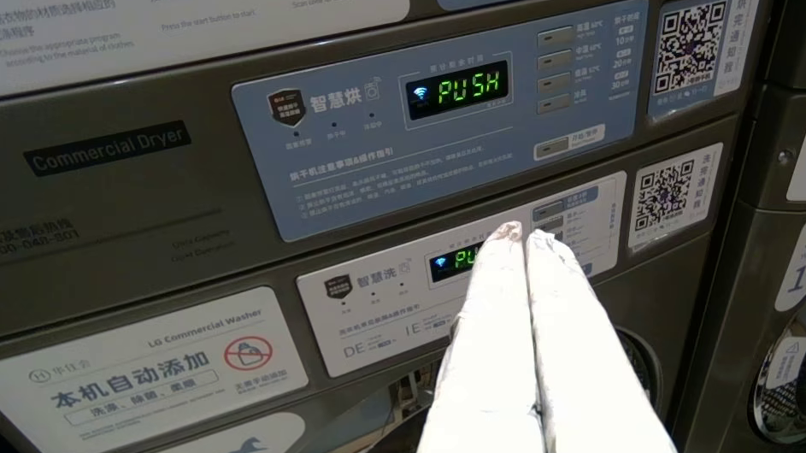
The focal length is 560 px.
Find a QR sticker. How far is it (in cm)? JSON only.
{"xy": [690, 37], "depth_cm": 42.6}
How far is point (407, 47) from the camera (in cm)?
33.0
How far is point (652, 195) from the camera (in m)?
0.512
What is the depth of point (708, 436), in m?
0.885
